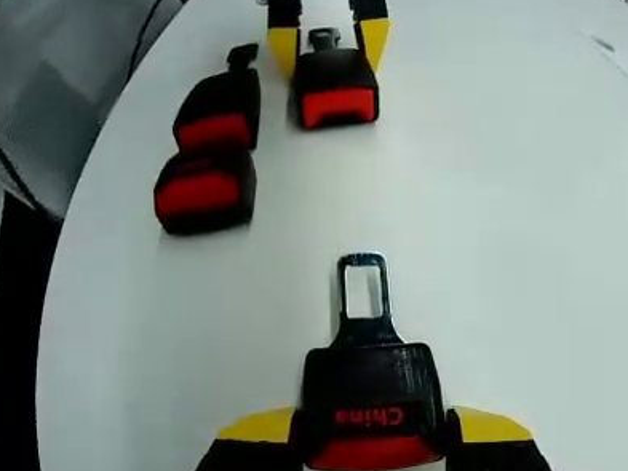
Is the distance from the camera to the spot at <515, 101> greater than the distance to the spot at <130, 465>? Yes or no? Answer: Yes.
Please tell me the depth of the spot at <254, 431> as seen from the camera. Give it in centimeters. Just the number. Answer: 8.6
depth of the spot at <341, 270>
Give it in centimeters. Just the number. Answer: 15.3
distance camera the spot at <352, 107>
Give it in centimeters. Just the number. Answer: 20.2
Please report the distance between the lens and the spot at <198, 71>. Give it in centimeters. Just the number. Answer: 28.9
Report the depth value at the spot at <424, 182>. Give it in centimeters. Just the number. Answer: 18.7
